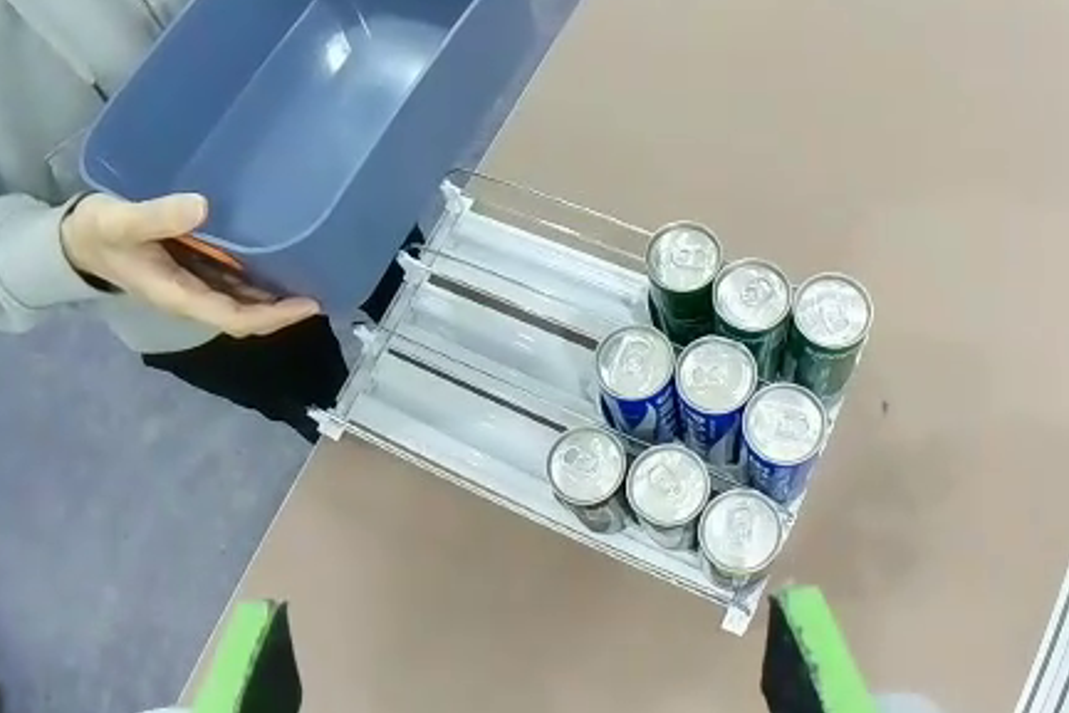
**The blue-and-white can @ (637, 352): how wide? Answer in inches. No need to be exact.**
Somewhere near 2 in.

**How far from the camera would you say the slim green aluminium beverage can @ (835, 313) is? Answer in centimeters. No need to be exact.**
Depth: 54 cm.

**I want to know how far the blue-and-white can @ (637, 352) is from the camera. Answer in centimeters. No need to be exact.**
Maybe 56 cm.

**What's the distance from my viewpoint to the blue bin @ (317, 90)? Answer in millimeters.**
About 597 mm.

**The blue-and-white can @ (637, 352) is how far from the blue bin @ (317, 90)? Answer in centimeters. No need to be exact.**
Somewhere around 29 cm.

